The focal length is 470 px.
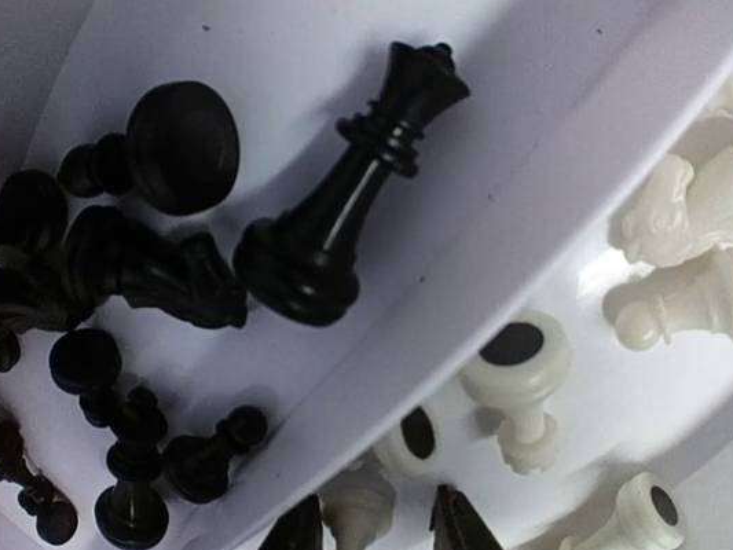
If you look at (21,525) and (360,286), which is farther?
(21,525)

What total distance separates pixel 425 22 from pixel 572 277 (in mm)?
44

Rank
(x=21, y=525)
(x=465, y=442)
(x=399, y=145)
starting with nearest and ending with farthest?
(x=399, y=145)
(x=465, y=442)
(x=21, y=525)

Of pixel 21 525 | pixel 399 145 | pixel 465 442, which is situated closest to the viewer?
pixel 399 145

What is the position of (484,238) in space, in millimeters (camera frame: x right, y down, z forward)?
(16, -5, 61)

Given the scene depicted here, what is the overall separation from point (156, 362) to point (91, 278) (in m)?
0.028

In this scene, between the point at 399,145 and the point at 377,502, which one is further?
the point at 377,502

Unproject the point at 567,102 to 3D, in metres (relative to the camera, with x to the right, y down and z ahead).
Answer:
(0.029, -0.025, 0.061)

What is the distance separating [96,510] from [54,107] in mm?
95

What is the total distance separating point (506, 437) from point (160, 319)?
68 millimetres

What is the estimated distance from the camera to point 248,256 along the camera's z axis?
6.2cm

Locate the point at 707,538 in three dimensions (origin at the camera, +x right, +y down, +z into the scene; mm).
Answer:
(70, 54, 69)

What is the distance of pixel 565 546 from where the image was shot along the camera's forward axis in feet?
0.289

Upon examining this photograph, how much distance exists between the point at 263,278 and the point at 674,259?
6.2 cm

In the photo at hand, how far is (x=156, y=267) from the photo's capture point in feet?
0.235

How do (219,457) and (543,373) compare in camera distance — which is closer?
(543,373)

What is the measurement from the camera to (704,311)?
0.062m

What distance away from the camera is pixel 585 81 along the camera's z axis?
5.9cm

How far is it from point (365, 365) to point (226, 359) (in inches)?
1.26

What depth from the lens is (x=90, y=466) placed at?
0.363 feet

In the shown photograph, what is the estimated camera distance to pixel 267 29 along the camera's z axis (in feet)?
0.207

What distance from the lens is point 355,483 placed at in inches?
3.40

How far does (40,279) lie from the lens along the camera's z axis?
3.18 inches
